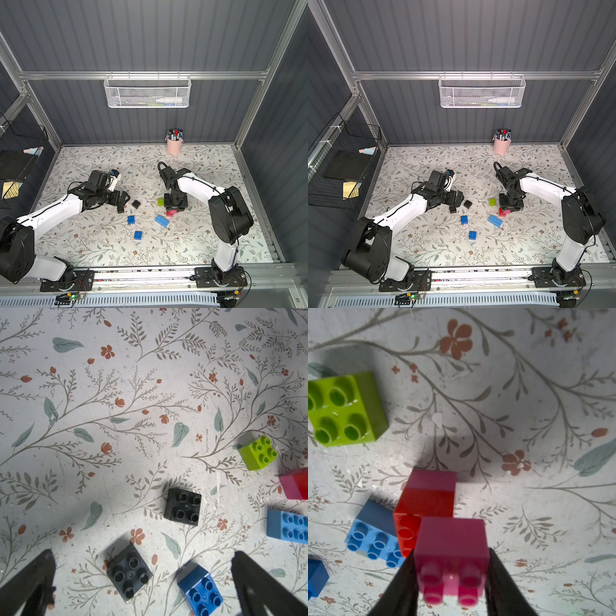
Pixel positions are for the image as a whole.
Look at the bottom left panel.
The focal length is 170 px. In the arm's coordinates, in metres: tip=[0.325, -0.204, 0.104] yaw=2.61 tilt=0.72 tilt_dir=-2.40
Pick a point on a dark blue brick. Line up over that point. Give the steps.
Dark blue brick: pixel (200, 590)
Where the gripper would land: (126, 533)
Offset right in the image: about 0.072 m
Offset up in the image: about -0.051 m
Image right, in the arm's axes = (cos(yaw), sin(yaw)) = (cos(2.61), sin(2.61)) = (-0.862, 0.507)
Image up, in the arm's axes = (-sin(yaw), cos(yaw)) = (-0.507, -0.862)
Move = offset right * image right + offset up * image up = 0.072 * (-0.862, 0.507) + (-0.051) * (-0.507, -0.862) = (-0.036, 0.080) m
Goal = tip + move = (0.325, -0.204) + (-0.036, 0.080) = (0.289, -0.124) m
Length of the move = sqrt((-0.036)^2 + 0.080^2) = 0.088 m
Lined up before moving (within 0.02 m)? 0.088 >= 0.02, so no
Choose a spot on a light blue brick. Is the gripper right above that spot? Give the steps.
Light blue brick: pixel (295, 526)
Where the gripper would land: (126, 533)
Offset right in the image: about 0.204 m
Offset up in the image: about 0.002 m
Image right, in the arm's axes = (cos(yaw), sin(yaw)) = (cos(2.61), sin(2.61)) = (-0.862, 0.507)
Image up, in the arm's axes = (-sin(yaw), cos(yaw)) = (-0.507, -0.862)
Move = offset right * image right + offset up * image up = 0.204 * (-0.862, 0.507) + 0.002 * (-0.507, -0.862) = (-0.177, 0.102) m
Goal = tip + move = (0.325, -0.204) + (-0.177, 0.102) = (0.148, -0.102) m
Length of the move = sqrt((-0.177)^2 + 0.102^2) = 0.204 m
Lined up (within 0.02 m)? 0.204 >= 0.02, so no
